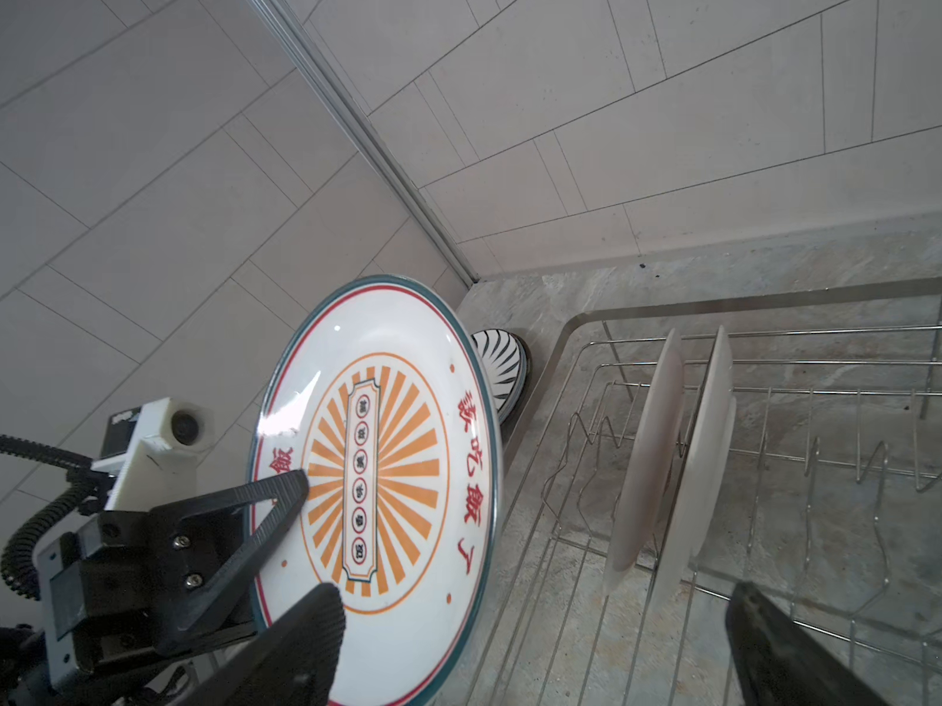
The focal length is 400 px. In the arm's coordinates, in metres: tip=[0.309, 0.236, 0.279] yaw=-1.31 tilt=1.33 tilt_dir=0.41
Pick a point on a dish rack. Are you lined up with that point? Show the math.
Dish rack: at (880, 513)
Going straight down, the gripper lands: below the image
Gap right in the image ≈ 0.135 m
Gap up in the image ≈ 0.113 m
Image right, in the arm's axes = (cos(yaw), sin(yaw)) = (cos(-1.31), sin(-1.31)) = (0.258, -0.966)
Image up, in the arm's axes = (-sin(yaw), cos(yaw)) = (0.966, 0.258)
Move = gap right × image right + gap up × image up = 0.135 × (0.258, -0.966) + 0.113 × (0.966, 0.258) = (0.144, -0.101) m
Goal = tip + move = (0.309, 0.236) + (0.144, -0.101) = (0.453, 0.135) m
Distance to move = √(0.144² + (-0.101)²) = 0.176 m
Lined up (within 0.02 m)? 0.176 ≥ 0.02, so no
